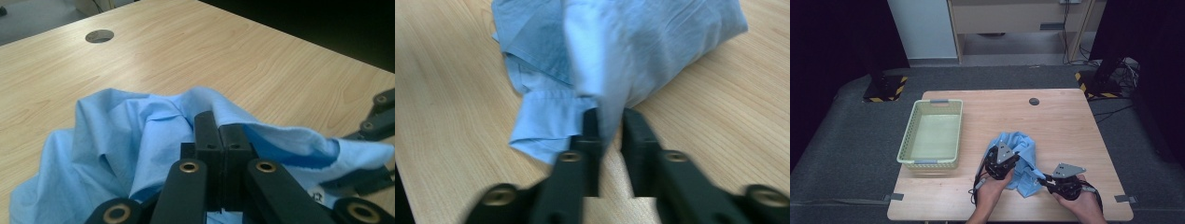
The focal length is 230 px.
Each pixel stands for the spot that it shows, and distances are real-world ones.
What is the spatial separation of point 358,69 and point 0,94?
1.672ft

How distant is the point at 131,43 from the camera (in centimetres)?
39.0

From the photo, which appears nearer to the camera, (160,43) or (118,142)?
(118,142)

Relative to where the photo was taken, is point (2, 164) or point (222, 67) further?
point (222, 67)

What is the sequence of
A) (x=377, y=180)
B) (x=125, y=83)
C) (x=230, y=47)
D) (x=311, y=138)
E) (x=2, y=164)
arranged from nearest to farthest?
(x=311, y=138) → (x=377, y=180) → (x=2, y=164) → (x=125, y=83) → (x=230, y=47)

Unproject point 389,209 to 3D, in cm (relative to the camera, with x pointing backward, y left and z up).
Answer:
(-20.6, -17.0, -8.7)

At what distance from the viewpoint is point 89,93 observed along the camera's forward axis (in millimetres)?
296

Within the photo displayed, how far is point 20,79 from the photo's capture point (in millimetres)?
309

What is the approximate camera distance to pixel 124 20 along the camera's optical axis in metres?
0.446

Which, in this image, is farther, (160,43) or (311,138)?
(160,43)

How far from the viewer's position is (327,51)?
39.2 cm

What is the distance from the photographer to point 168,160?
12.5cm

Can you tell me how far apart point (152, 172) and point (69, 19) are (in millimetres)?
1952

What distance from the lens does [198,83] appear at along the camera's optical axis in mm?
320

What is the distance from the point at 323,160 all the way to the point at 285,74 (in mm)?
250

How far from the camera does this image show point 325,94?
31.4cm

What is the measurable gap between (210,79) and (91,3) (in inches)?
60.29

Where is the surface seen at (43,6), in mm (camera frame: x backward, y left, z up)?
(-1826, 1257, 859)

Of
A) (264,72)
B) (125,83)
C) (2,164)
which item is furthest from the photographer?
(264,72)

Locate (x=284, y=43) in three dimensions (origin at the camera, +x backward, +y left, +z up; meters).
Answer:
(-0.409, -0.153, 0.121)

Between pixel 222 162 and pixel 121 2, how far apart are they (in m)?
1.902

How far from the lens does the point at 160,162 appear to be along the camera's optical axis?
4.82 inches
